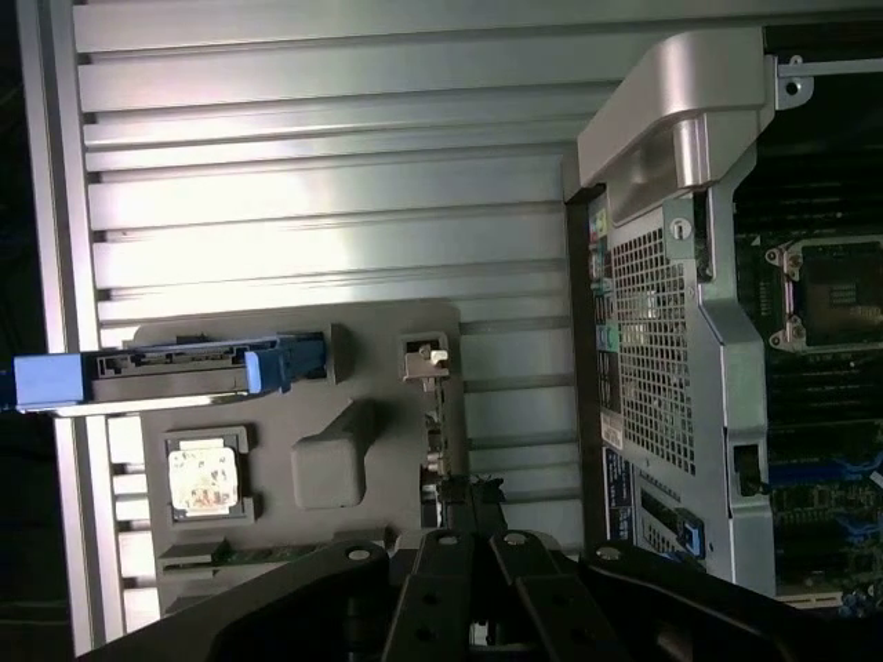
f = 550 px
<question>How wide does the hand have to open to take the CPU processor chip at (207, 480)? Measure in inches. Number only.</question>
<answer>2.0</answer>
